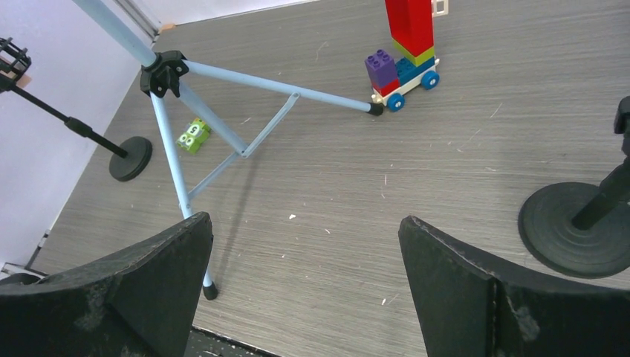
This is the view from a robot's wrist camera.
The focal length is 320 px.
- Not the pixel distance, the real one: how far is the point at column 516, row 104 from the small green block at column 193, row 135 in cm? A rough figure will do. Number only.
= 56
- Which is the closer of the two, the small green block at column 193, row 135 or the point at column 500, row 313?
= point at column 500, row 313
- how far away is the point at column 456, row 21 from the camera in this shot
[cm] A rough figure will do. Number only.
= 55
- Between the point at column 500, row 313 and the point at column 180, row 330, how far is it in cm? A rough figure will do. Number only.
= 10
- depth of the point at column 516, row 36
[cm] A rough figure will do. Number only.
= 50
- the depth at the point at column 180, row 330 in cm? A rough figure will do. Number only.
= 11
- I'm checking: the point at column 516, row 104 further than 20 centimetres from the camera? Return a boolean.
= True
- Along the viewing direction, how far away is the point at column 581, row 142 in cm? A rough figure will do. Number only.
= 40
